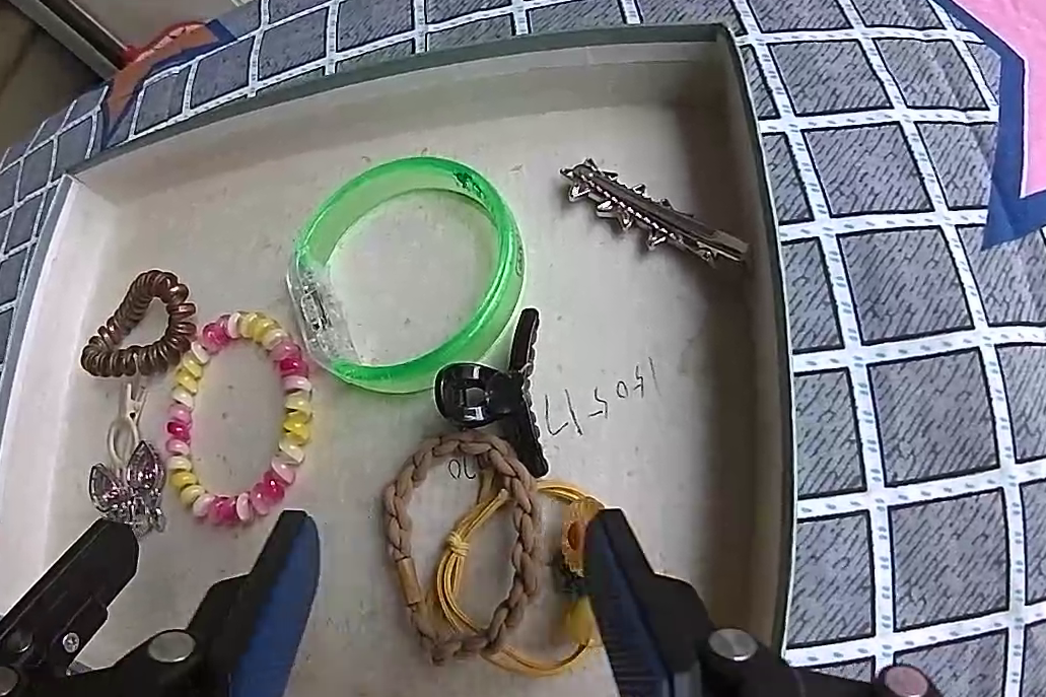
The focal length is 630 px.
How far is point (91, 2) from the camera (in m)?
0.828
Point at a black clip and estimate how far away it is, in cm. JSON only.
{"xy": [473, 393], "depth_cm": 16.0}
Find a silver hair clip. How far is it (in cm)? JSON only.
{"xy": [619, 205], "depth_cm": 17.2}
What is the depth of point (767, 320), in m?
0.135
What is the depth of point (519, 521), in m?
0.152
